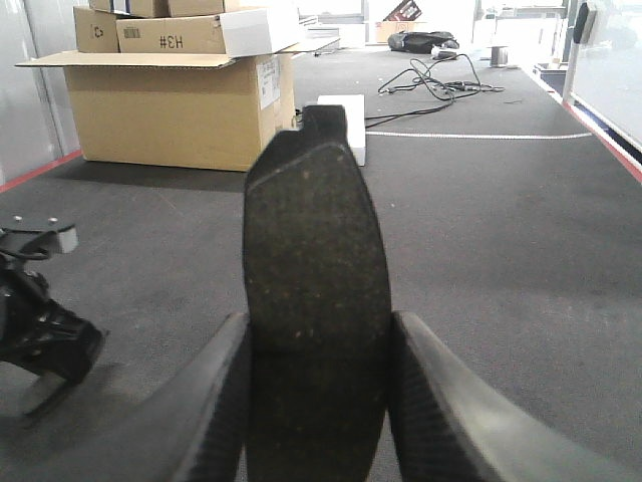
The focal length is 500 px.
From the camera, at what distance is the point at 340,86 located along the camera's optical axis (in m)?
2.064

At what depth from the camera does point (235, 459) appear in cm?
9.7

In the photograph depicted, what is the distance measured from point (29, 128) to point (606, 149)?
1.356m

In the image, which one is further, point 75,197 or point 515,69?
point 515,69

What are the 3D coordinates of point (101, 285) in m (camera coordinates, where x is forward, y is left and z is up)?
(0.690, 0.301, -0.084)

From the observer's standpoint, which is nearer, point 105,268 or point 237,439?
point 237,439

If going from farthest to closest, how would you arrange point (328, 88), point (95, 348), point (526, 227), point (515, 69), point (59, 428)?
point (515, 69), point (328, 88), point (526, 227), point (95, 348), point (59, 428)

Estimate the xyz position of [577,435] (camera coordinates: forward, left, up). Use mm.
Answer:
(437, -226, -184)

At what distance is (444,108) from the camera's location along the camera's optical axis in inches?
63.56

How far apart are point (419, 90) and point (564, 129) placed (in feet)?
2.244

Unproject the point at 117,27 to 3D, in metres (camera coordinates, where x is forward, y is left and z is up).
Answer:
(1.075, 0.434, 0.426)

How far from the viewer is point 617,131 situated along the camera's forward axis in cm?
124.1

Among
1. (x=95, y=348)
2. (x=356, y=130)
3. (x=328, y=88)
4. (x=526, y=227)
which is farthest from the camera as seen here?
(x=328, y=88)

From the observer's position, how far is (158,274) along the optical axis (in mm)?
712

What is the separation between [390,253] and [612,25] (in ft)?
3.409

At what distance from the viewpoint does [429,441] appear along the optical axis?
3.35 inches

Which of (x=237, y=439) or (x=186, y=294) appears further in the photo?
(x=186, y=294)

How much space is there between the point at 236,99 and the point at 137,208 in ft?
0.978

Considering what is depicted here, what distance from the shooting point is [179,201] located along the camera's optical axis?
3.154ft

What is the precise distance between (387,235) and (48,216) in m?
0.606

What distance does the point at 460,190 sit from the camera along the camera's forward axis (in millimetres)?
967

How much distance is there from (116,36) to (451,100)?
1084mm

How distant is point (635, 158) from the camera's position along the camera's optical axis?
1.149m
